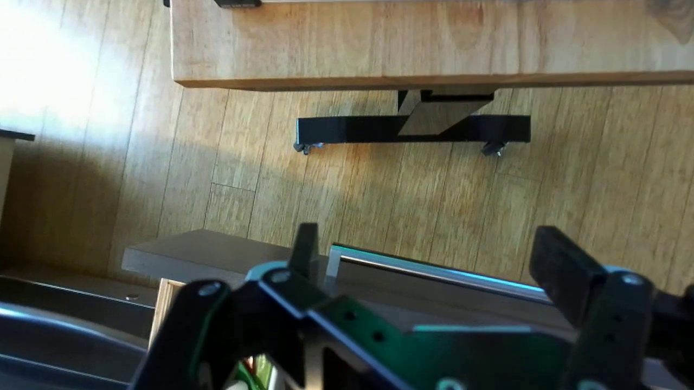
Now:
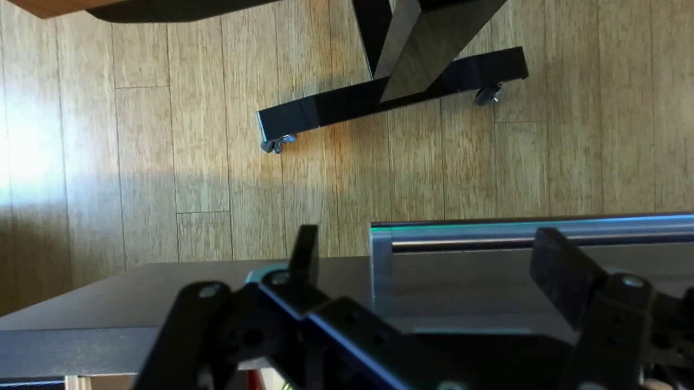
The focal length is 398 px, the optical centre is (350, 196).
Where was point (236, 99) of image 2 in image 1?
[283, 101]
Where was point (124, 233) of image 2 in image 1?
[166, 188]
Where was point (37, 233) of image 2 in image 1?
[98, 171]
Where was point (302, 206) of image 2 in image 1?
[315, 202]
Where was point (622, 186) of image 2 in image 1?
[593, 254]
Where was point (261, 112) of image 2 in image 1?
[300, 120]
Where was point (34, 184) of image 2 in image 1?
[105, 131]
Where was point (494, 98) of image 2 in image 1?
[498, 153]
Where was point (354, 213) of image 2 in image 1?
[357, 218]
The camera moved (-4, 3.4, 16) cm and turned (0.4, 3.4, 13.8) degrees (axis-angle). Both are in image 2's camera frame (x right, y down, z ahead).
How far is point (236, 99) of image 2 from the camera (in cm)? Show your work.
Match in image 1: (283, 101)
Lens distortion: small
With the camera's turn undone = (283, 101) rotated by (-0.4, -3.4, -13.8) degrees = (238, 124)
Disparity in y = 124 − 99 = 25 px
Pixels from centre = 124 − 196 = -72 px
Depth = (focal length × move down − pixels from centre × move ahead) / disparity = (398 × 3.4 − (-72) × 16) / 25 = (1353.2 − (-1152)) / 25 = 2505.2 / 25 = 100.2 cm
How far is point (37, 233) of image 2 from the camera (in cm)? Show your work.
Match in image 1: (98, 171)
Lens distortion: small
With the camera's turn undone = (98, 171) rotated by (-0.4, -3.4, -13.8) degrees = (65, 239)
Disparity in x = 65 − 37 = 28 px
Pixels from centre = 65 − 350 = -285 px
Depth = (focal length × move right − pixels from centre × move ahead) / disparity = (398 × (-4) − (-285) × 16) / 28 = (-1592 − (-4560)) / 28 = 2968 / 28 = 106.0 cm
